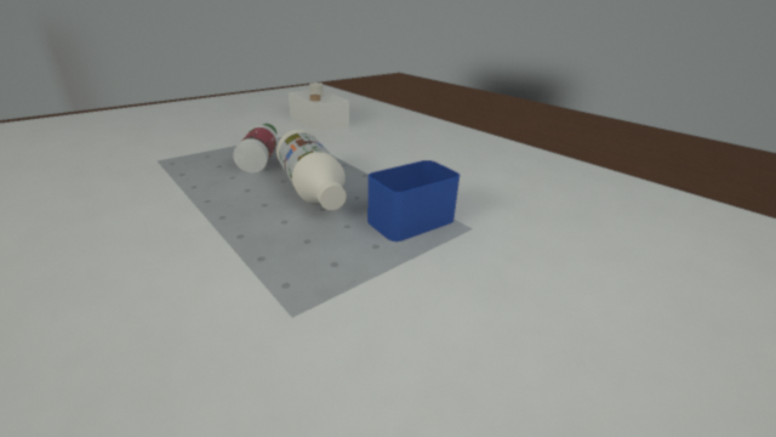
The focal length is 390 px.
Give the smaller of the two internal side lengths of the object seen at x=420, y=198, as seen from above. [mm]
55
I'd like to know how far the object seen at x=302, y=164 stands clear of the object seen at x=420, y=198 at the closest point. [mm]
24
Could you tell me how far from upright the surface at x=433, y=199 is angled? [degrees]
0
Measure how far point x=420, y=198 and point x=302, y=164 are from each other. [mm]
147
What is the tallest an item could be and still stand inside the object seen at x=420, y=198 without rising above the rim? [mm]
55
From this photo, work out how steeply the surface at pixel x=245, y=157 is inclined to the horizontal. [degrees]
90
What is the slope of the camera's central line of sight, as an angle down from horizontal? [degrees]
30
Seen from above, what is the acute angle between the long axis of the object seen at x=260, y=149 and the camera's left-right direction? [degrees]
87
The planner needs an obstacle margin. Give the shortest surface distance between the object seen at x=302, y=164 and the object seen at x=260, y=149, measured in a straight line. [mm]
16
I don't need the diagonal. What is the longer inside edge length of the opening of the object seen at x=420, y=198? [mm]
89
